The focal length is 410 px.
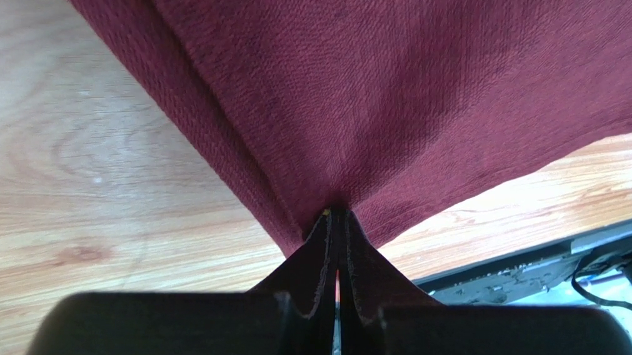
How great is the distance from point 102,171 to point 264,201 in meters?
0.047

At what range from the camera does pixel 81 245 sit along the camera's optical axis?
13.4 centimetres

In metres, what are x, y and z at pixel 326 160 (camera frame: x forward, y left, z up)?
(0.132, -0.004, 0.005)

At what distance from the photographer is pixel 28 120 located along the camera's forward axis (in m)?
0.091

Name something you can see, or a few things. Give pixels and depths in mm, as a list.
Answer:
- cloth (423, 61): 112 mm

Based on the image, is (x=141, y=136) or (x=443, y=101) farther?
(x=443, y=101)

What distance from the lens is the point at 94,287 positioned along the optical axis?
0.515 feet

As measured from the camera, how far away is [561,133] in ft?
0.565

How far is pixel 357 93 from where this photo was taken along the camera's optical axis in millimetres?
114

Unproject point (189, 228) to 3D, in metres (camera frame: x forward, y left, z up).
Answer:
(0.144, 0.044, -0.018)

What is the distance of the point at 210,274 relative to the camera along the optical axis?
178 mm

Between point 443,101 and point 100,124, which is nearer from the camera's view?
point 100,124

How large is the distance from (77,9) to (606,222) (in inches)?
15.81

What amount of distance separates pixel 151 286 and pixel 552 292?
0.457m

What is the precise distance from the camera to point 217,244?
15.9 cm

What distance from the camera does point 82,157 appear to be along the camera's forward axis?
0.104m

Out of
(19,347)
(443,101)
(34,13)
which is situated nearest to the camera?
(34,13)
